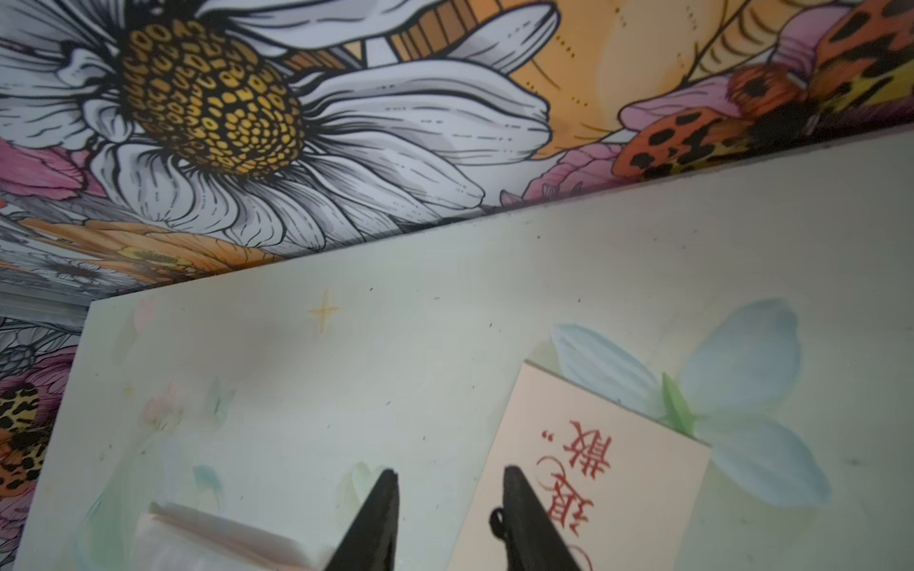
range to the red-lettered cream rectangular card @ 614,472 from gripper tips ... 112 mm.
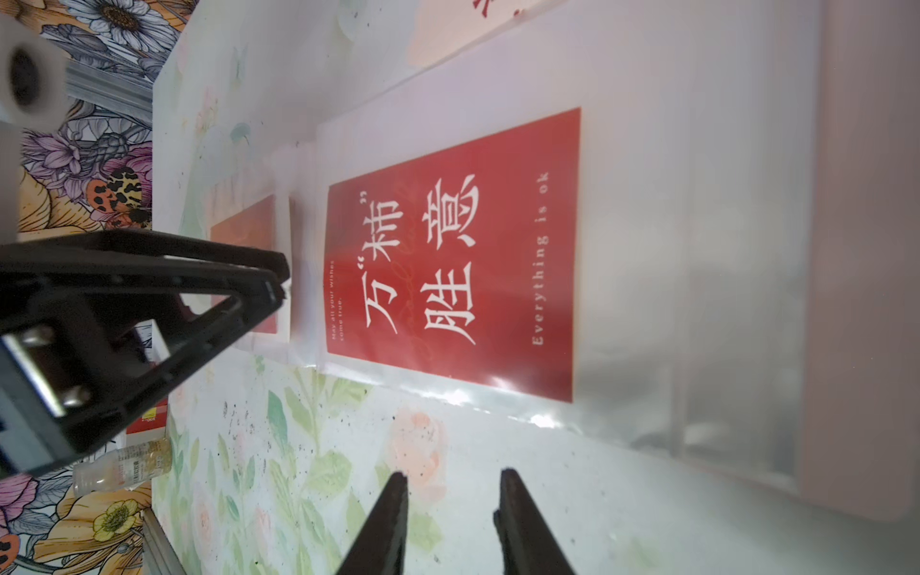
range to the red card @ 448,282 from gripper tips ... 76 mm.
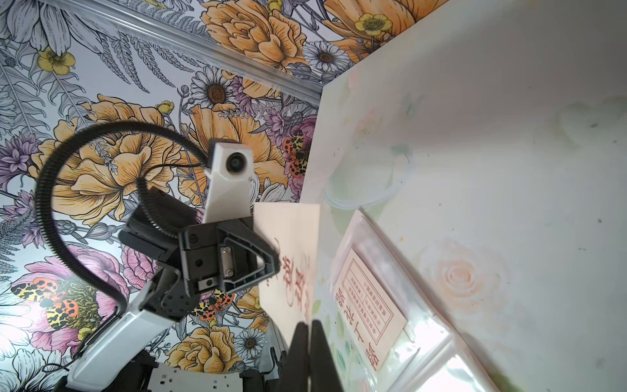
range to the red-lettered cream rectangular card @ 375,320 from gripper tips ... 286 mm.
